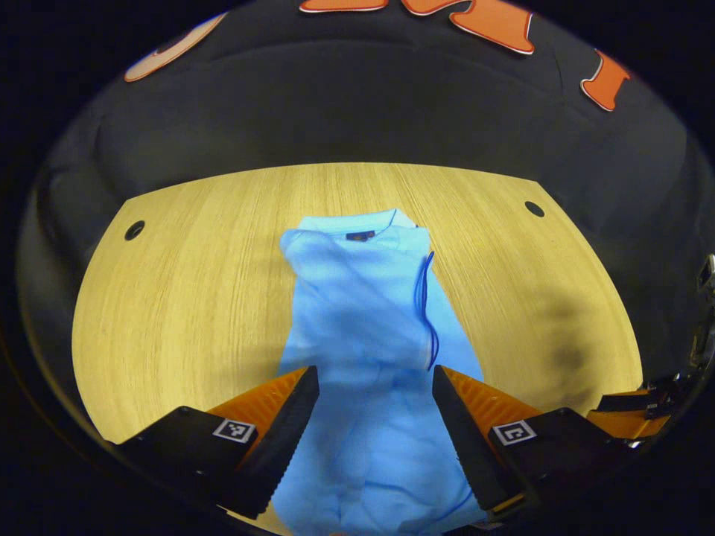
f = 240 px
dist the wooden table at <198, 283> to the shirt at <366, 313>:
233 millimetres.
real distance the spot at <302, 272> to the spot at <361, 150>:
323 millimetres.
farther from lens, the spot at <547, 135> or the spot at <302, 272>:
The spot at <547, 135>.
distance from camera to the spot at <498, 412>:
78 millimetres.
